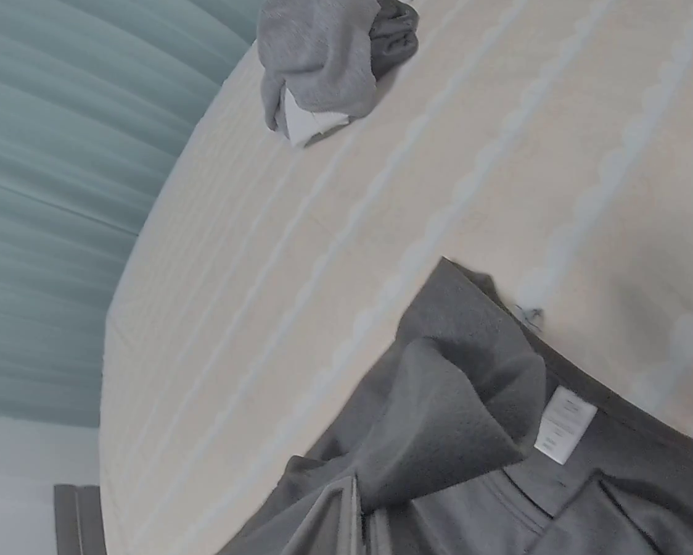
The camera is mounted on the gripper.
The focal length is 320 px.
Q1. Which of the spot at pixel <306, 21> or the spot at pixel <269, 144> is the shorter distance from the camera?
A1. the spot at pixel <306, 21>

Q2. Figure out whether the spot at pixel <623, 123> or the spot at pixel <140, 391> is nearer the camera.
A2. the spot at pixel <623, 123>

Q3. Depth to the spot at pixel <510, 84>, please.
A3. 20.3 cm

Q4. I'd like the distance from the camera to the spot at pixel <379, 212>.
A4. 24.9 cm

